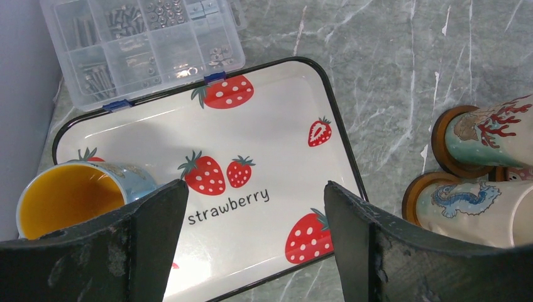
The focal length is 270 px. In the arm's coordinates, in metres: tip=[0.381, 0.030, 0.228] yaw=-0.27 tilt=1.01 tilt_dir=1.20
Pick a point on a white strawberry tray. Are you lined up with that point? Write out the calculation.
White strawberry tray: pixel (250, 138)
Where the gripper would land, going straight down: (236, 183)
Gap right in the image ≈ 0.018 m
Gap up in the image ≈ 0.060 m
Image right, in the arm's axes = (cos(yaw), sin(yaw)) = (cos(-0.27), sin(-0.27)) = (0.964, -0.267)
Image up, in the arm's axes = (-sin(yaw), cos(yaw)) = (0.267, 0.964)
Move = gap right × image right + gap up × image up = 0.018 × (0.964, -0.267) + 0.060 × (0.267, 0.964) = (0.033, 0.053) m
New position = tip + move = (0.381, 0.030) + (0.033, 0.053) = (0.414, 0.083) m
Distance to move = √(0.033² + 0.053²) = 0.062 m
Lined up (within 0.02 m)? 0.062 ≥ 0.02, so no
